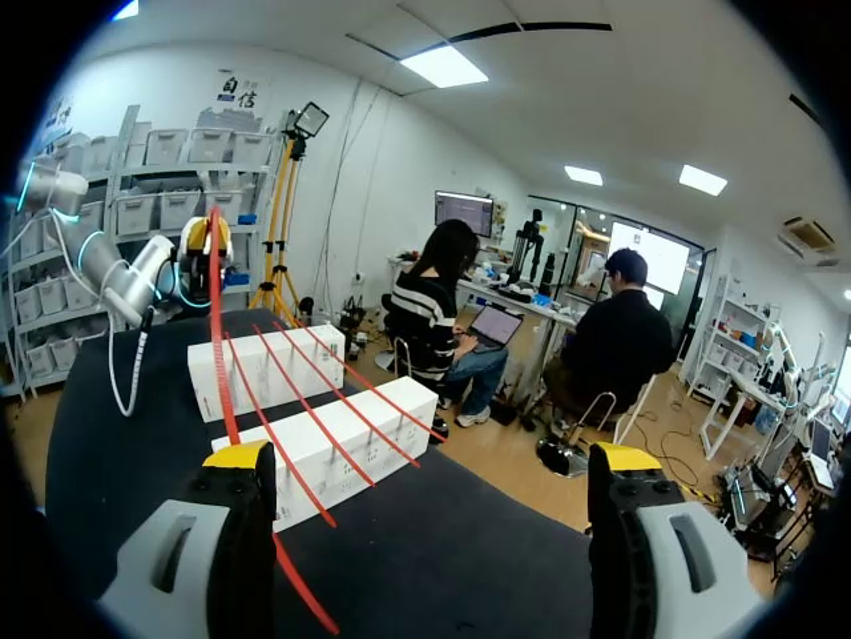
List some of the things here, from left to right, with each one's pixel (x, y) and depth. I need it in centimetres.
- white rectangular box: [229, 201], 128.7 cm
- white rectangular box: [249, 148], 126.9 cm
- white rectangular box: [266, 381], 38.5 cm
- white rectangular box: [331, 479], 25.6 cm
- computer monitor: [478, 212], 229.6 cm
- laptop: [493, 326], 156.9 cm

